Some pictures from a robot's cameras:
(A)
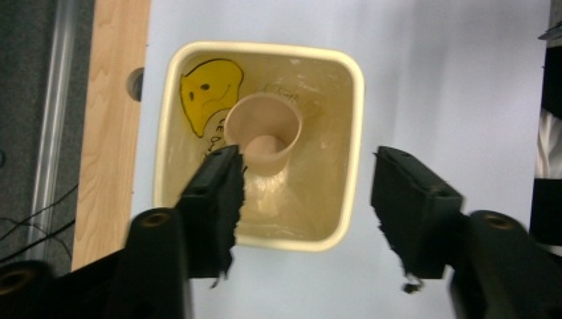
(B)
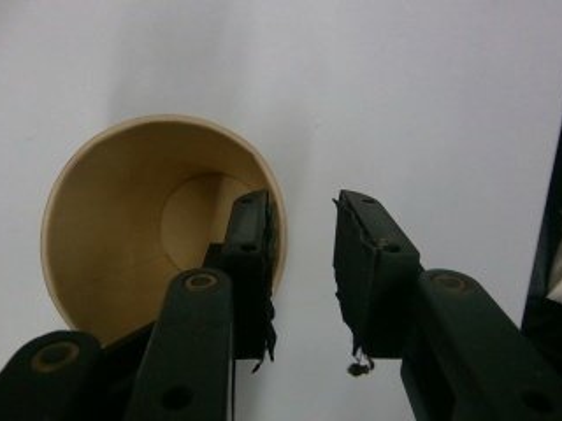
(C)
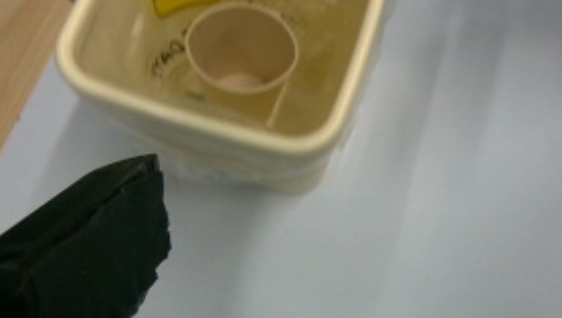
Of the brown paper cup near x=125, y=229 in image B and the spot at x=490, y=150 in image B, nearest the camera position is the brown paper cup near x=125, y=229 in image B.
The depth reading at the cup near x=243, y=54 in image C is 37 cm.
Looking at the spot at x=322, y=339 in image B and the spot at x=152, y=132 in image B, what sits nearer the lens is the spot at x=152, y=132 in image B.
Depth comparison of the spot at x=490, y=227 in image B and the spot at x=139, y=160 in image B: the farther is the spot at x=490, y=227 in image B.
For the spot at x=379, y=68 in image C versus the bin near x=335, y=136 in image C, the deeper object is the spot at x=379, y=68 in image C.
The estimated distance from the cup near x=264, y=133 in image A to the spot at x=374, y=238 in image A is 19 cm.
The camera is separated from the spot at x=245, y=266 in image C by 35 cm.
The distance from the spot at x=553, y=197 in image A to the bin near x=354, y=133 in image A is 30 cm.
